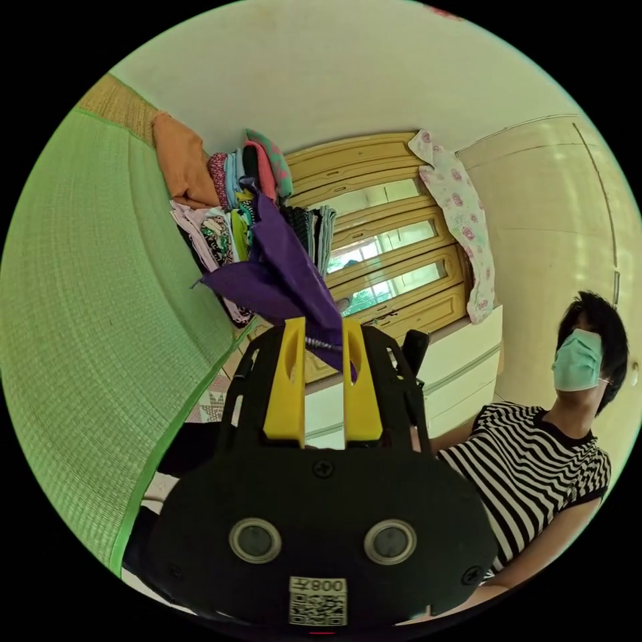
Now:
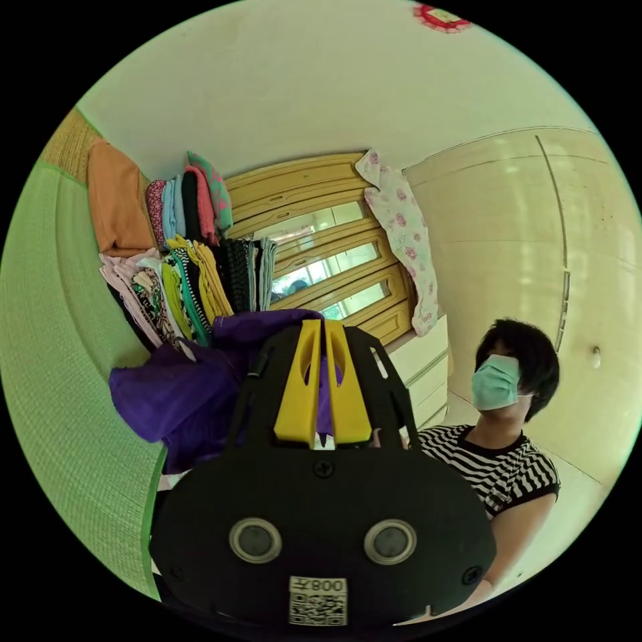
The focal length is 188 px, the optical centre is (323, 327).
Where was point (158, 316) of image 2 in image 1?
[225, 257]
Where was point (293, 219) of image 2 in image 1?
[349, 193]
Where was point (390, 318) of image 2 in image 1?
[445, 301]
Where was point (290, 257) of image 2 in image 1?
[347, 230]
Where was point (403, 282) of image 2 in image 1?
[460, 264]
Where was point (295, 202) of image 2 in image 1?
[351, 177]
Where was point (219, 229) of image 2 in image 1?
[280, 197]
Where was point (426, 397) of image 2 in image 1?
[471, 393]
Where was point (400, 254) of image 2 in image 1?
[457, 234]
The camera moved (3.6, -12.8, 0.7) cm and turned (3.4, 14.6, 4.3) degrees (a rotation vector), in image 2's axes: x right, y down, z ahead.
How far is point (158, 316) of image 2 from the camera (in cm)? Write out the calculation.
Same point in image 1: (225, 257)
Lens distortion: too large to triangulate
Estimated depth ≈ 43.0 cm
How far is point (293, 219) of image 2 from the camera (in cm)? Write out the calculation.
Same point in image 1: (349, 193)
Lens distortion: too large to triangulate
Estimated depth ≈ 125.0 cm
